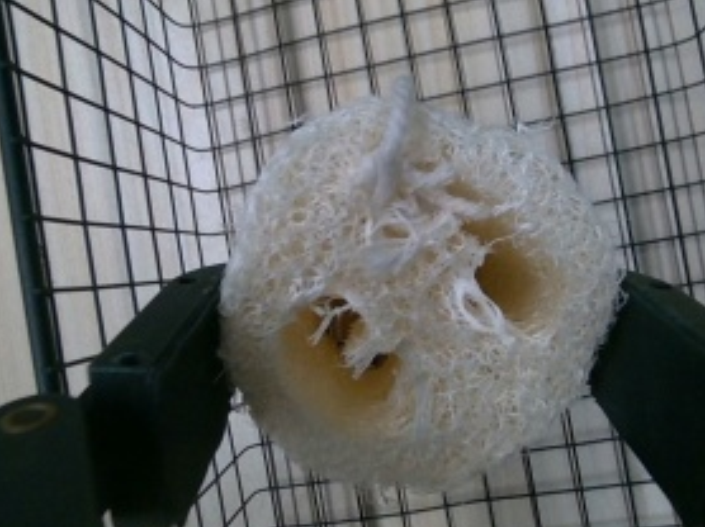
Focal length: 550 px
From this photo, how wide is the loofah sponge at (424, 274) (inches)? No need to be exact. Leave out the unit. 2
